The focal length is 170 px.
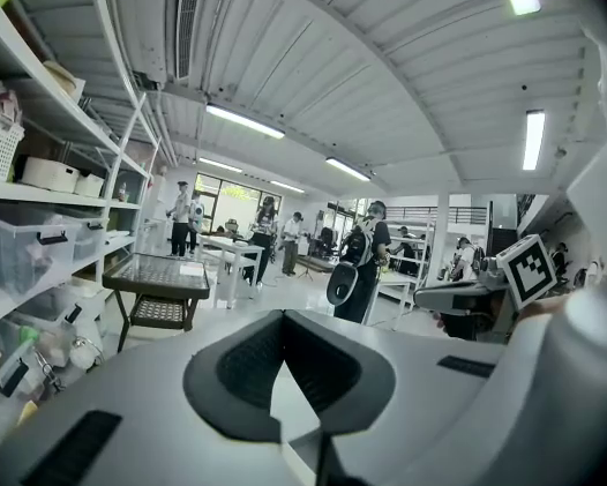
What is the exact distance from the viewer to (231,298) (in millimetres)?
2015

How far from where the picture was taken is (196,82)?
1.596 metres

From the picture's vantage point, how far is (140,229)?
192.0cm

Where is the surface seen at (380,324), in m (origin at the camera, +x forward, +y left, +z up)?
(2.461, -1.160, -1.234)

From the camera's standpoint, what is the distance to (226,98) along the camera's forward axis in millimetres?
1978

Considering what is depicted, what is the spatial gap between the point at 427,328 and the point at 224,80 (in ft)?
15.642

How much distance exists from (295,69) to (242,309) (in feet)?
9.926

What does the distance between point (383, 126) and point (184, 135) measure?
4.195 metres

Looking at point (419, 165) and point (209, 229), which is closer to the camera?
point (419, 165)

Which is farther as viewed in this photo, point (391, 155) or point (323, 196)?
point (323, 196)

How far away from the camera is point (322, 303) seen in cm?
300.3

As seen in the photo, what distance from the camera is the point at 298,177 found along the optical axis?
4.626 metres

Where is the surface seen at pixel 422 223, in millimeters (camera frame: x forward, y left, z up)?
(3516, -2644, 386)

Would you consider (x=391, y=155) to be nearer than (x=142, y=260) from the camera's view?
No

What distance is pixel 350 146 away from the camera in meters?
2.958

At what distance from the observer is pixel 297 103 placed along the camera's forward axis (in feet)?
6.730

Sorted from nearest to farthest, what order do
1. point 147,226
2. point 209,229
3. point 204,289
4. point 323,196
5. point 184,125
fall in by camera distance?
point 204,289 < point 147,226 < point 184,125 < point 209,229 < point 323,196

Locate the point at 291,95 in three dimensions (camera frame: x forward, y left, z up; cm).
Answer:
(190.0, 11.7, 200.8)

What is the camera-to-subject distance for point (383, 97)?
167.7 cm

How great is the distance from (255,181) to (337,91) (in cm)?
329.7

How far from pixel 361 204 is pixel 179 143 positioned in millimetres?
5143

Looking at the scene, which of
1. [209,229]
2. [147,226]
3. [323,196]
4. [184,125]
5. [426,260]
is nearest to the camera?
[147,226]

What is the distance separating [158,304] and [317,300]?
2491 millimetres
